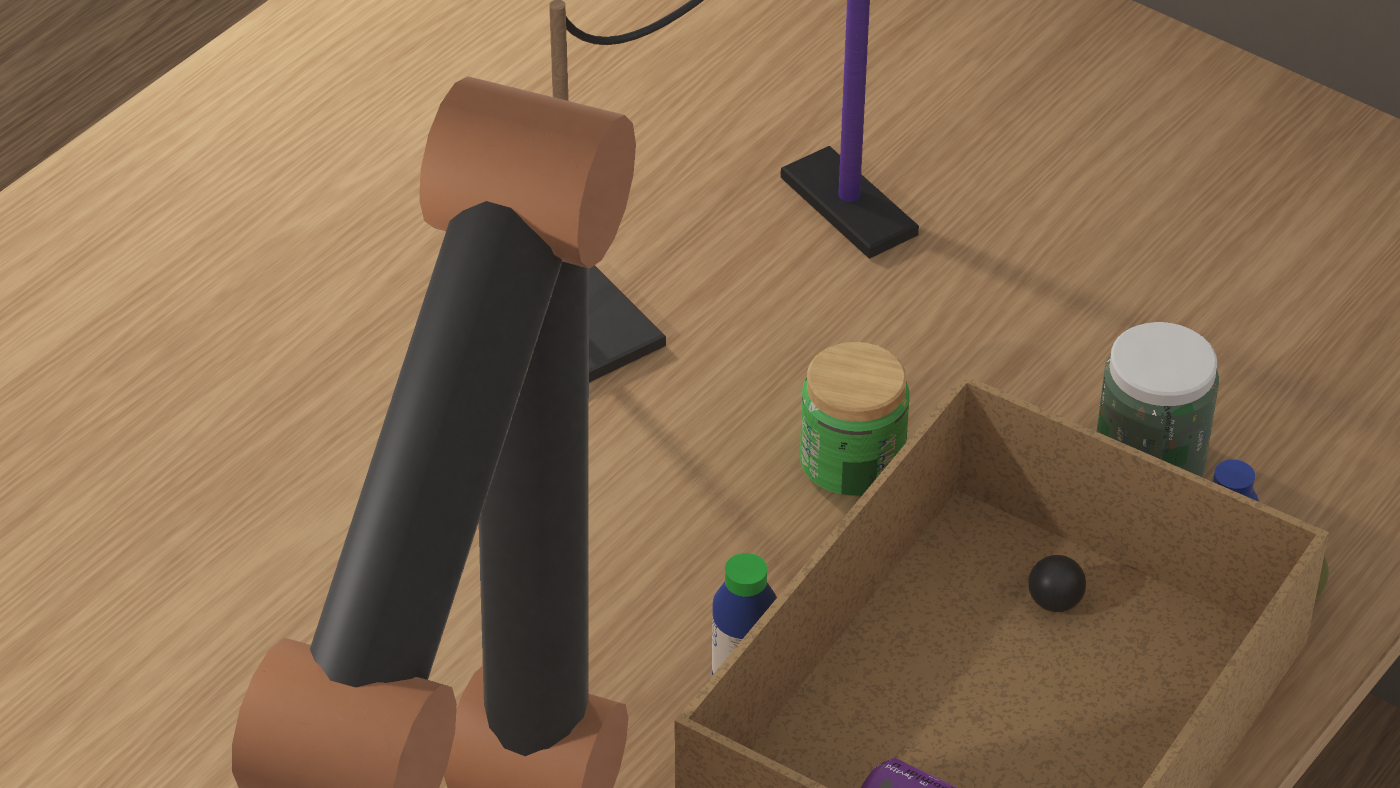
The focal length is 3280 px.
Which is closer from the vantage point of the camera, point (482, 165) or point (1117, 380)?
point (482, 165)

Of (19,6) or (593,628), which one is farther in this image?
(19,6)

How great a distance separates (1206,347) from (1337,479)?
0.16 meters

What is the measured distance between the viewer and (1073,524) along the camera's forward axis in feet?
8.16

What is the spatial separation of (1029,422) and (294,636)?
0.57 meters

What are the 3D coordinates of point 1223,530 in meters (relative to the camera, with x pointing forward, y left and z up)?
(2.400, -0.383, -0.100)

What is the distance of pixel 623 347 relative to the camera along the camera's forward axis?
2.63 metres

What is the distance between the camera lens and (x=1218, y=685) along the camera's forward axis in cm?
224.7

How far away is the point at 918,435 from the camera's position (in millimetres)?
2417

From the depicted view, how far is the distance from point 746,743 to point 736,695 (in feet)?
0.23

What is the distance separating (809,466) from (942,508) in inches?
4.23

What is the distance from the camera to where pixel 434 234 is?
2753 mm

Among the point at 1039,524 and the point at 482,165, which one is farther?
the point at 1039,524

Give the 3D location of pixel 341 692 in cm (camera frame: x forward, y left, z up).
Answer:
(176.6, 19.3, -16.1)

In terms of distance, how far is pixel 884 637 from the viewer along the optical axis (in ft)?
7.98

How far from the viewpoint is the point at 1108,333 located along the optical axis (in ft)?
8.76

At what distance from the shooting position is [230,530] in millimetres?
2511

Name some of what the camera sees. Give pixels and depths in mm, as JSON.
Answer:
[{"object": "ball", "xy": [1057, 583], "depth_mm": 2421}]
